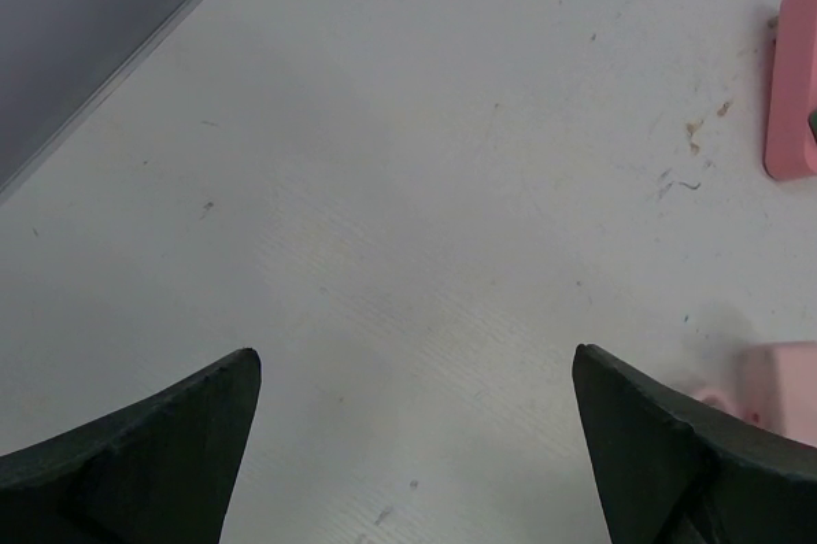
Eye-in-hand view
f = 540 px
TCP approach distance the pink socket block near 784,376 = 3.8 inches.
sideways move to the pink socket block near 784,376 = 9.0 inches to the right.
